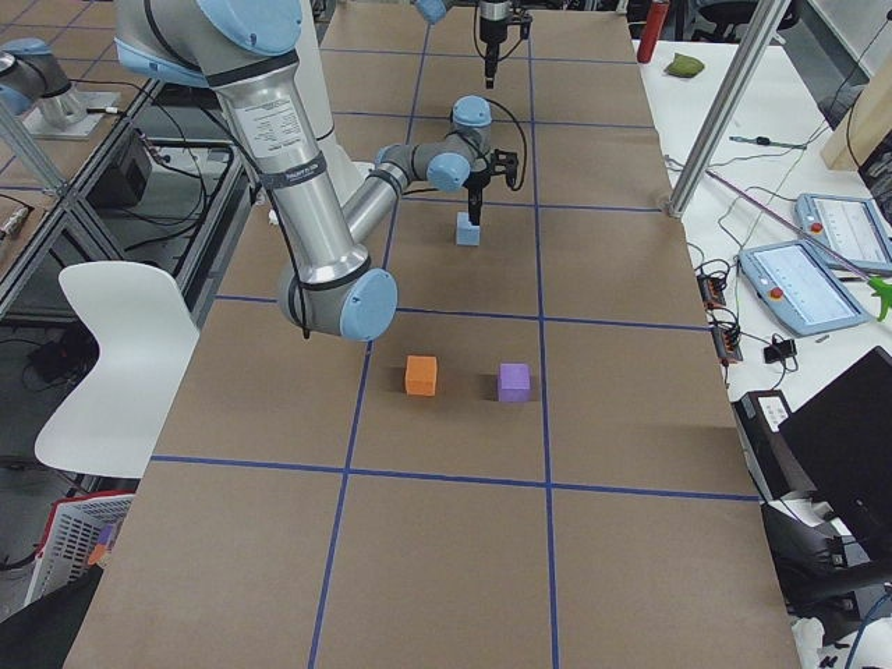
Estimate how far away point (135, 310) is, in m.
1.514
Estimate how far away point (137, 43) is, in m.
0.631
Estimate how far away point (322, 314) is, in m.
0.797
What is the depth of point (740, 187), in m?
1.655
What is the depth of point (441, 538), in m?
0.947
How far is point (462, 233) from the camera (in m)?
1.342
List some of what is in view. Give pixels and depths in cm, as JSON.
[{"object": "aluminium frame post", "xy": [729, 108], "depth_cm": 115.7}, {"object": "white perforated basket", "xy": [81, 528], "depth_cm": 166.3}, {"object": "red bottle", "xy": [654, 25], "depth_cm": 198.7}, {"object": "small orange circuit board", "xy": [712, 289], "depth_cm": 137.5}, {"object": "black laptop", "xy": [842, 435], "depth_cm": 86.4}, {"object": "green cloth pouch", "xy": [682, 66], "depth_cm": 204.1}]
